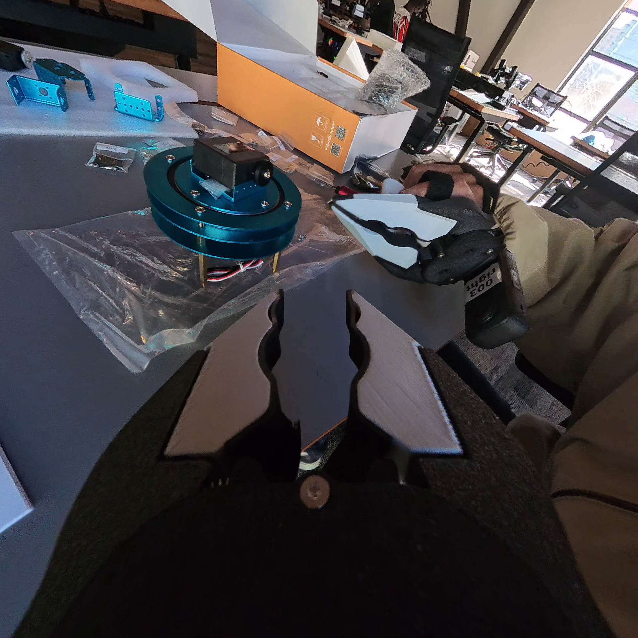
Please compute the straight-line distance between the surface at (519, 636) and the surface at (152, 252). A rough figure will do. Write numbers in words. Thirty centimetres
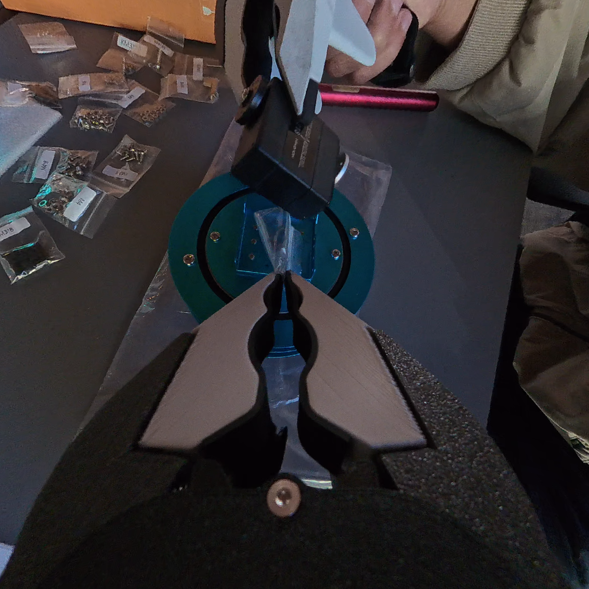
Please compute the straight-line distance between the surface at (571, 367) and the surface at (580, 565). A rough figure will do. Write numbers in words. Twenty-two centimetres
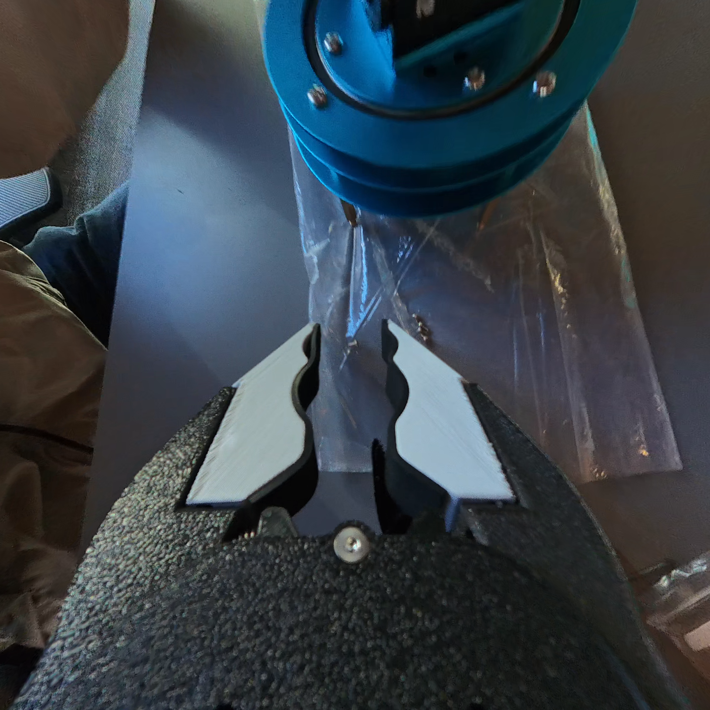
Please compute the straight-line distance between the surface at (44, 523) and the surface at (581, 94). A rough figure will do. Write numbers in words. Fifty centimetres
